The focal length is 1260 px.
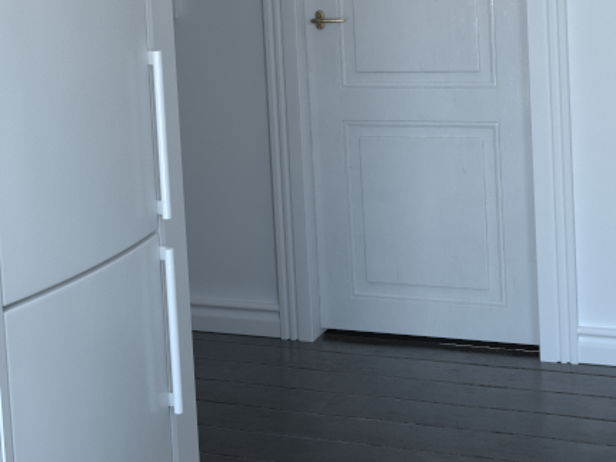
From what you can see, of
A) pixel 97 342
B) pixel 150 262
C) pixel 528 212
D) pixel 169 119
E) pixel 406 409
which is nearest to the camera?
pixel 97 342

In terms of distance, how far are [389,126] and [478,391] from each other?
3.04 feet

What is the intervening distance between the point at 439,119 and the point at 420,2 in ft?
1.32

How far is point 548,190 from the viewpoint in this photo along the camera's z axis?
410 cm

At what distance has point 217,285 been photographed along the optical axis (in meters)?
4.67

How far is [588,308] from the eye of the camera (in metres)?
4.18

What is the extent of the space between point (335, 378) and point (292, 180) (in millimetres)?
694

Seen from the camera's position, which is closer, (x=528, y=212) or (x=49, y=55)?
(x=49, y=55)

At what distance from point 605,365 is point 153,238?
6.48 feet

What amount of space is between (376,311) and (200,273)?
66cm

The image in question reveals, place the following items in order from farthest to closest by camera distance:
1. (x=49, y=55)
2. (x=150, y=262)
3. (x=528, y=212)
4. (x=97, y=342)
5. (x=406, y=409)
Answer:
(x=528, y=212) → (x=406, y=409) → (x=150, y=262) → (x=97, y=342) → (x=49, y=55)

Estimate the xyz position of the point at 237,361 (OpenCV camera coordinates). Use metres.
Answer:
(-0.24, 0.43, 4.39)

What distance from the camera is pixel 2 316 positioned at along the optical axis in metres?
2.25

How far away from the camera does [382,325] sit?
452 cm

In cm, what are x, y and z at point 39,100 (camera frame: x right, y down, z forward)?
(-49, -23, 228)

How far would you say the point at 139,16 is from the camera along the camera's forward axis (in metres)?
2.62

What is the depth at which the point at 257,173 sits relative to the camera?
14.8 feet

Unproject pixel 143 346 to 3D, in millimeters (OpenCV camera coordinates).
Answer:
(-344, 237, 2702)

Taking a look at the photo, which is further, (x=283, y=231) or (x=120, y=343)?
(x=283, y=231)

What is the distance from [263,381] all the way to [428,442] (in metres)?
0.72

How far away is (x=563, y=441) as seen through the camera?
3.64 meters

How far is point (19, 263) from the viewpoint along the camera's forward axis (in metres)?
2.28

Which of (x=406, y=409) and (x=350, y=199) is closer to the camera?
(x=406, y=409)
